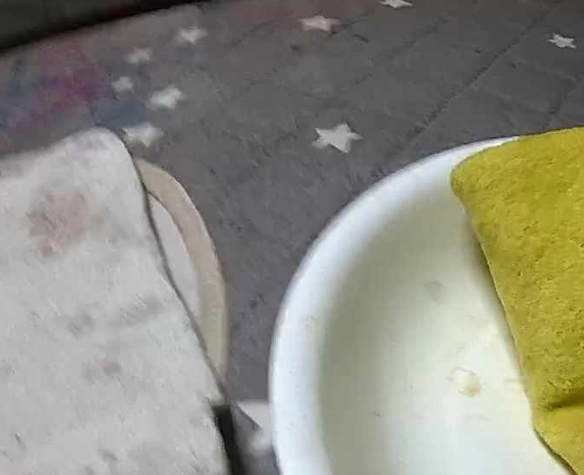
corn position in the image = Not in the image
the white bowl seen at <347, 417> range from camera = 6.3 in
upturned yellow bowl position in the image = Can't see any upturned yellow bowl
